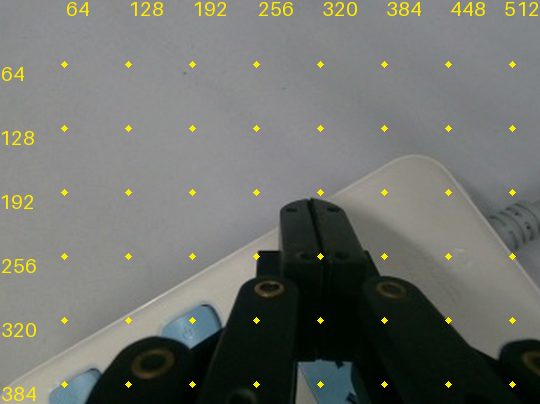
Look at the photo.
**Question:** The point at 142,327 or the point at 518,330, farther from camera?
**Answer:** point at 142,327

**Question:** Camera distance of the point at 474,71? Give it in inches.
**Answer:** 5.6

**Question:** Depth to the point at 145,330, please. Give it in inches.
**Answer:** 4.6

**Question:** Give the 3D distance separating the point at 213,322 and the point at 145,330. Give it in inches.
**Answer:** 0.9

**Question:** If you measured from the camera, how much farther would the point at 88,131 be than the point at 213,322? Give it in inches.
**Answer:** 2.5

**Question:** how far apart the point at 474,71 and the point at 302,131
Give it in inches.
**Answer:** 2.8

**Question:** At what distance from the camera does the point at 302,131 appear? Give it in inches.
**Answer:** 6.0

